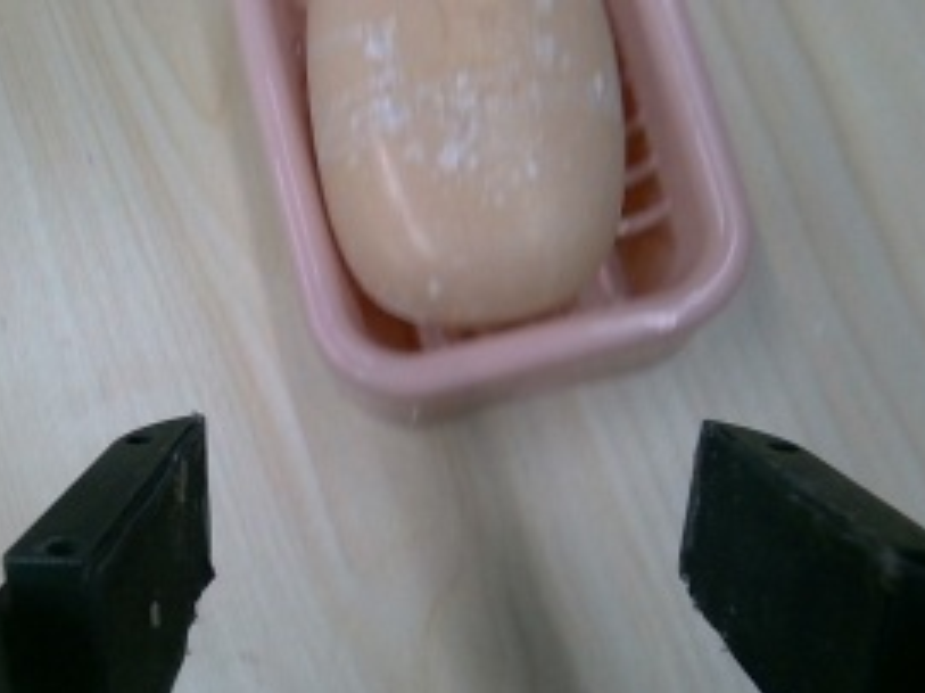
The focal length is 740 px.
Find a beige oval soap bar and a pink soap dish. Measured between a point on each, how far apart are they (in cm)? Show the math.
Beige oval soap bar: pixel (462, 87), depth ~ 13.1 cm
Pink soap dish: pixel (421, 370), depth ~ 13.6 cm
Offset in the image plane ~ 5.0 cm
Depth offset = 13.6 - 13.1 = 0.5 cm
Straight-line distance = sqrt(offset in the image plane**2 + depth offset**2) = sqrt(5.0**2 + 0.5**2) = 5.0 cm
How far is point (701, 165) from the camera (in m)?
0.137
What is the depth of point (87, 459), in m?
0.174
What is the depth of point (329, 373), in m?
0.171
